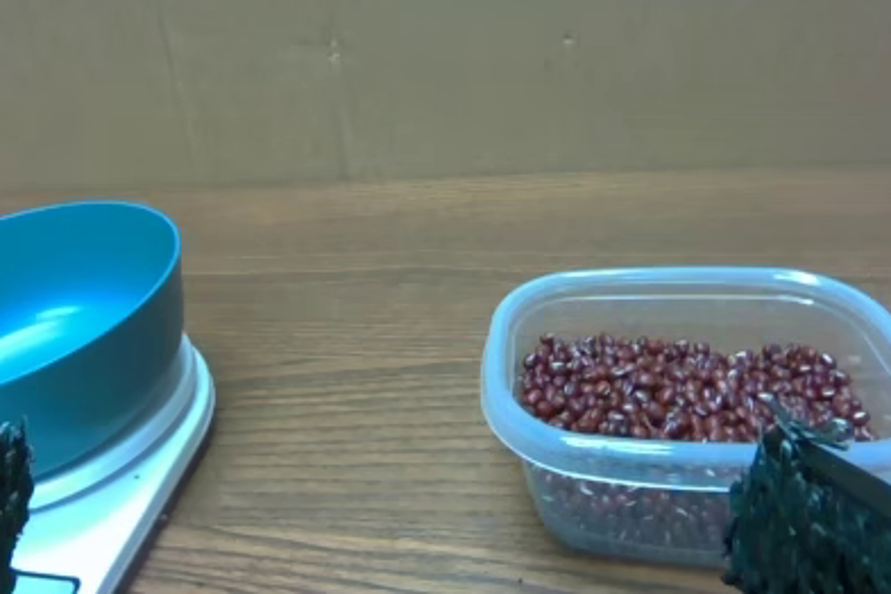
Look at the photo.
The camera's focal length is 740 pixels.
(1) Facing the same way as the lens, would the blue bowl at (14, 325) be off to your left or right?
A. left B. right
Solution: A.
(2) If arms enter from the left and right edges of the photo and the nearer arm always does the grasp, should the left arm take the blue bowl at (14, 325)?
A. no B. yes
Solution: B.
